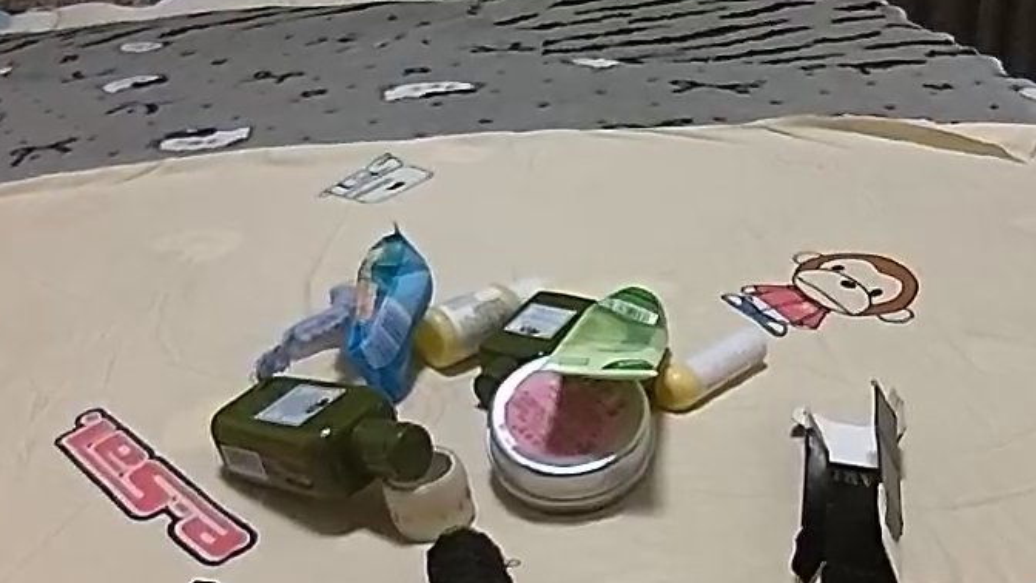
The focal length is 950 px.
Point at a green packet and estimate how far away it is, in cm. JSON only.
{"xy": [615, 341], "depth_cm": 40.4}
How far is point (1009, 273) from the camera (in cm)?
56.1
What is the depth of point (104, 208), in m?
0.663
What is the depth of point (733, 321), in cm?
51.6
